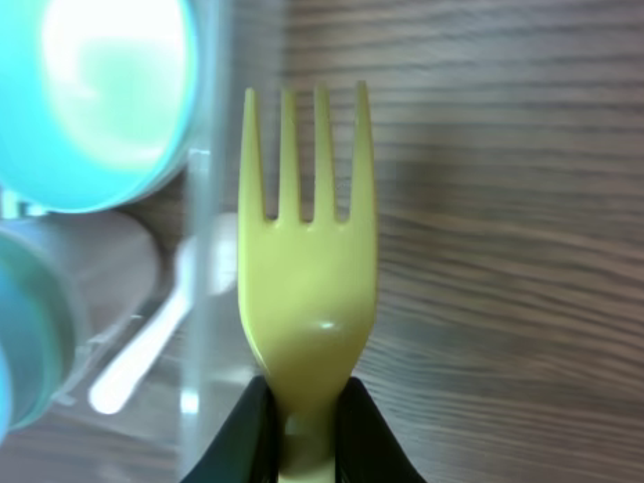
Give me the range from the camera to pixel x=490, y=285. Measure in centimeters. 21.4cm
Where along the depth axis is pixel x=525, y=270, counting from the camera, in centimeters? 20.9cm
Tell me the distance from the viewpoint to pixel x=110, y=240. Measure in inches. 8.2in
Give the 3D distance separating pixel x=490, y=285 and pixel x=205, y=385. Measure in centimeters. 16.9cm
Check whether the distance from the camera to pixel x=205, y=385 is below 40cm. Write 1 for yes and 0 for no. 1
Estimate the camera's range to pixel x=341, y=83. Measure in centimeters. 20.8cm
